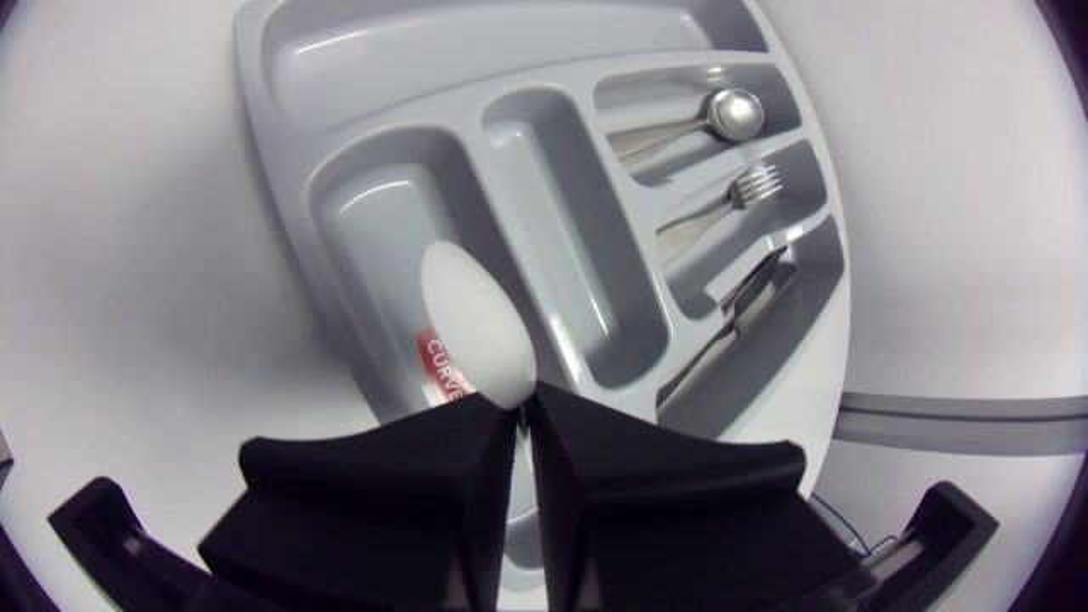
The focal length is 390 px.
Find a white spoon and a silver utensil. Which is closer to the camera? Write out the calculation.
White spoon: at (478, 323), depth ~ 9.0 cm
Silver utensil: at (735, 118), depth ~ 24.6 cm
Depths: 9.0 < 24.6
Closer: white spoon
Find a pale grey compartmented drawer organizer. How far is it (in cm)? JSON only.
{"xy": [439, 109], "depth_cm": 12.3}
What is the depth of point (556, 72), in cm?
13.9
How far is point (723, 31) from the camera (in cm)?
24.9
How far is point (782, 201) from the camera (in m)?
0.270
